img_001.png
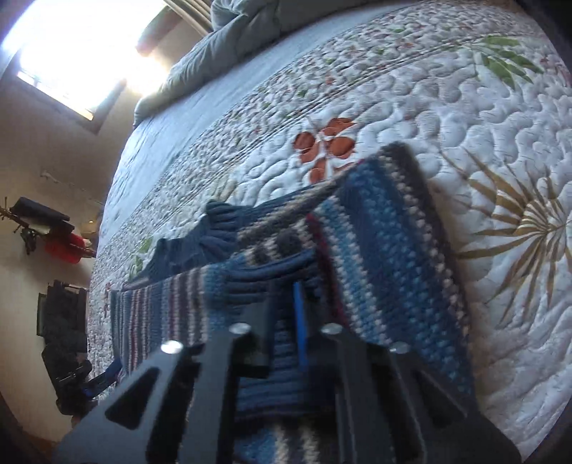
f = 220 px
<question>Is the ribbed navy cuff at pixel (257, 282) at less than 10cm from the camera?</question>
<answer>Nope</answer>
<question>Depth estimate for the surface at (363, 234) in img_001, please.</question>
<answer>Roughly 9.9cm from the viewpoint.</answer>
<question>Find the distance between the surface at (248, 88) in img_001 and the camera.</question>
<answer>Looks like 32.0cm.</answer>
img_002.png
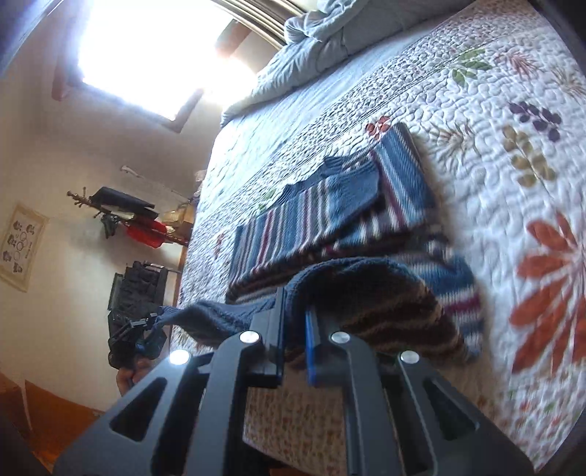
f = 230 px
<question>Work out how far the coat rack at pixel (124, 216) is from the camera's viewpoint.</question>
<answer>It's 175.9cm away.</answer>
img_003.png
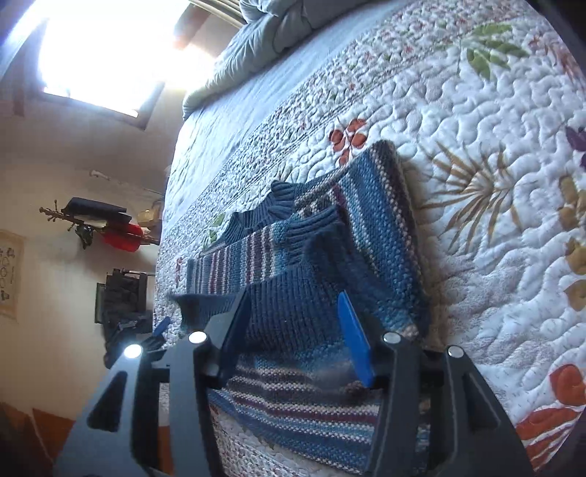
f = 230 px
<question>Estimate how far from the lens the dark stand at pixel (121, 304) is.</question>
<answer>Roughly 155.6cm.</answer>
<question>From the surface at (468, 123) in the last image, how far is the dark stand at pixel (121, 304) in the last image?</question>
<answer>They're about 235.7cm apart.</answer>
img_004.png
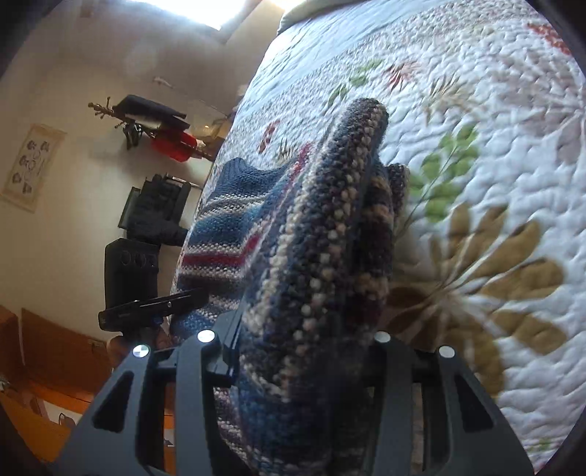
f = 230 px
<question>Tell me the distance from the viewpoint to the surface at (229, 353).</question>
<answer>7.9cm.</answer>
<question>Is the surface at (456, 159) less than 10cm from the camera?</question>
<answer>Nope</answer>
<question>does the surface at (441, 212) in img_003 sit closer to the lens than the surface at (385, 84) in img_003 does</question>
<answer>Yep</answer>
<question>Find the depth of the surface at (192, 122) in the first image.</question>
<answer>44.9cm or so.</answer>
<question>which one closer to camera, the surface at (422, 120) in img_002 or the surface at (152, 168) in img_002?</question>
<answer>The closer one is the surface at (422, 120) in img_002.</answer>
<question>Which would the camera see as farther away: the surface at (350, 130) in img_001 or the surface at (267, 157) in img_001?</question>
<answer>The surface at (267, 157) in img_001 is the farther one.</answer>
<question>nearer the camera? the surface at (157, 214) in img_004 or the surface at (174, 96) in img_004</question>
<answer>It looks like the surface at (157, 214) in img_004 is nearer.</answer>
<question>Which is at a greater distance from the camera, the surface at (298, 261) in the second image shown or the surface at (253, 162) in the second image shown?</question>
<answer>Probably the surface at (253, 162) in the second image shown.</answer>
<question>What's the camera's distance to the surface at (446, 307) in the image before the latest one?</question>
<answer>Its depth is about 13.0cm.</answer>
